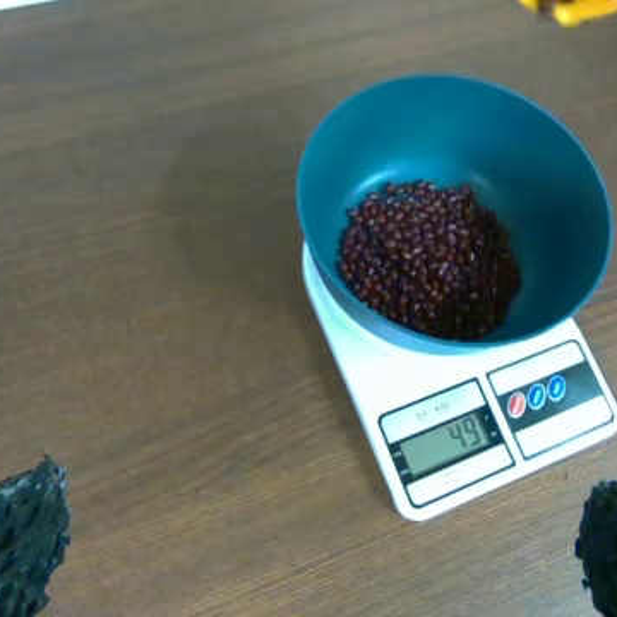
To line the gripper up with the display at pixel (456, 437), it needs to move 2.8 inches right.
The bowl at pixel (444, 129) is positioned to the gripper's right.
In image space, the end effector points at the bowl at pixel (444, 129) after moving up.
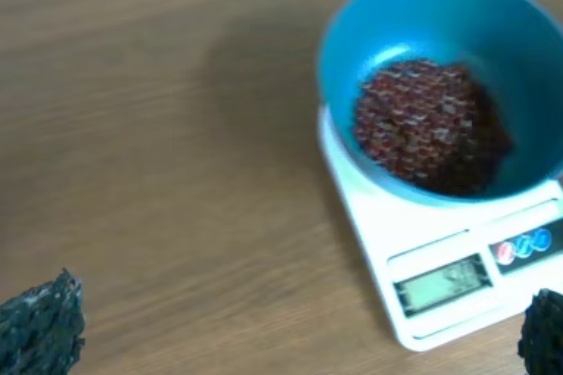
To line the gripper up with the bowl at pixel (446, 16), it needs to move 4.0 inches right.
The display at pixel (429, 290) is positioned to the gripper's right.
